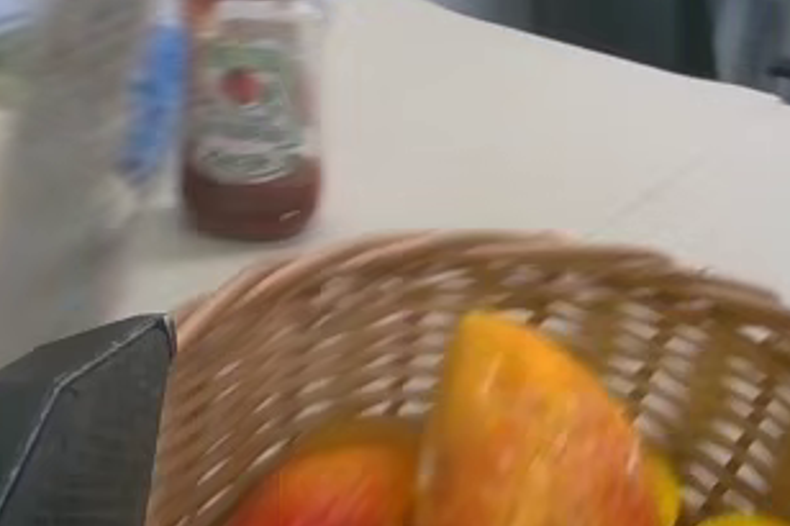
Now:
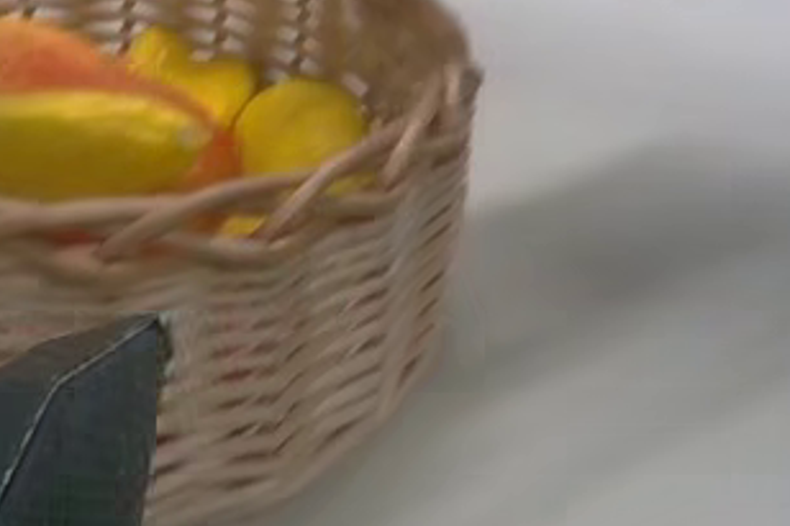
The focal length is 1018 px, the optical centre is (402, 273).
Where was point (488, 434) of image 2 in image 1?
out of view
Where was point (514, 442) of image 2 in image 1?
out of view
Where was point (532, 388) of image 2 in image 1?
out of view
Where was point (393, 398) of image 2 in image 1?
out of view
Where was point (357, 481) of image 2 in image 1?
out of view
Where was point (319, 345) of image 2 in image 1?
out of view
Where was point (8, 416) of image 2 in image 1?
on the gripper
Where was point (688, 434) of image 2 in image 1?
out of view
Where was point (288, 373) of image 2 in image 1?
out of view
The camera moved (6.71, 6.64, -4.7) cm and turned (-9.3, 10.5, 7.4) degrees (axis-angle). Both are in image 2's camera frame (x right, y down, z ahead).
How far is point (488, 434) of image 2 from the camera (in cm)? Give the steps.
Match in image 1: out of view, so can't triangulate
Depth: about 28.2 cm
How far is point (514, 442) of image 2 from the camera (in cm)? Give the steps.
Match in image 1: out of view, so can't triangulate
Depth: about 28.2 cm
